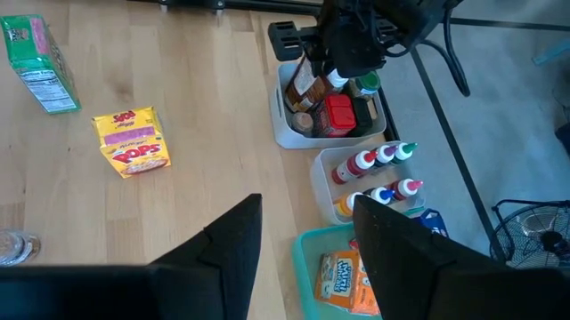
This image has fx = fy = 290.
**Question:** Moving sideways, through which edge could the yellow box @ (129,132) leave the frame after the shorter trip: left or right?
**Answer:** left

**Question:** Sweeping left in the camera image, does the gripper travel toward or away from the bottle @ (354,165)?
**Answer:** away from

